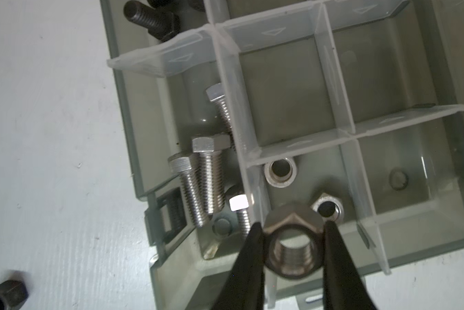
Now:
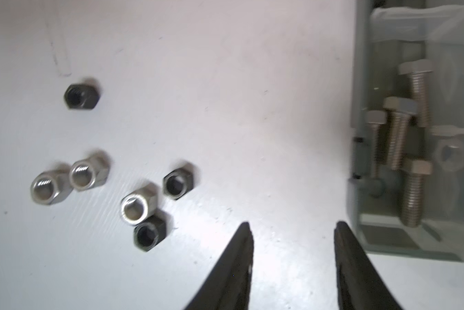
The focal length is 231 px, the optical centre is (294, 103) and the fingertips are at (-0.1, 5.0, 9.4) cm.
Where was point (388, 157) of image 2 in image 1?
[208, 199]
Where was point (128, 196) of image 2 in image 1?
out of view
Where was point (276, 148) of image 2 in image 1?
[108, 221]
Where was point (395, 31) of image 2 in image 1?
[179, 62]
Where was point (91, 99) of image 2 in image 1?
out of view
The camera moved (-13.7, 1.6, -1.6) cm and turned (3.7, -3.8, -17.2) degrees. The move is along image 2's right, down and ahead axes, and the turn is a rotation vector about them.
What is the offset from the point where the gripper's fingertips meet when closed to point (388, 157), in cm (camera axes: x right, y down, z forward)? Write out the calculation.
Match in image 1: (208, 199)
Lens distortion: small
Without the rotation = (208, 199) rotated by (-3.7, 3.8, 17.2) degrees = (196, 186)
Parallax in x = 196 - 388 = -192 px
Pixels from centre = 196 - 294 = -98 px
Depth = (focal length * move right - pixels from centre * move ahead) / parallax = (231 * (-13.7) - (-98) * (-1.6)) / (-192) = (-3164.7 - 156.8) / (-192) = -3321.5 / (-192) = 17.3 cm
Right of the camera ~ 7.0 cm
Down from the camera ~ 3.8 cm
Offset = (right, down, depth) - fingertips = (7.0, 3.8, 17.3) - (-0.1, 5.0, 9.4) = (7.1, -1.2, 7.9) cm
Between the fingers? no
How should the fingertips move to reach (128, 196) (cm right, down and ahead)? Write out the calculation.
Match in image 1: out of view, so can't triangulate
Depth by eye ~ 18.6 cm
Right of the camera ~ -13.4 cm
Down from the camera ~ 7.1 cm
Offset = (right, down, depth) - fingertips = (-13.4, 7.1, 18.6) - (-0.1, 5.0, 9.4) = (-13.3, 2.1, 9.2) cm
Between the fingers? no
